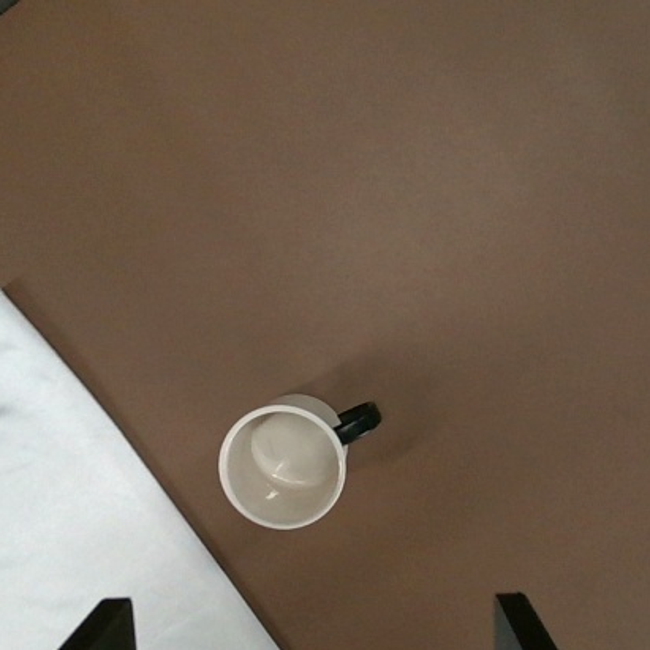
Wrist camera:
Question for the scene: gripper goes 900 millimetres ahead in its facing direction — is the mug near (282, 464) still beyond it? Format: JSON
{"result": false}
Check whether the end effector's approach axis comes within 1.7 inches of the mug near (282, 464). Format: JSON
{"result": false}
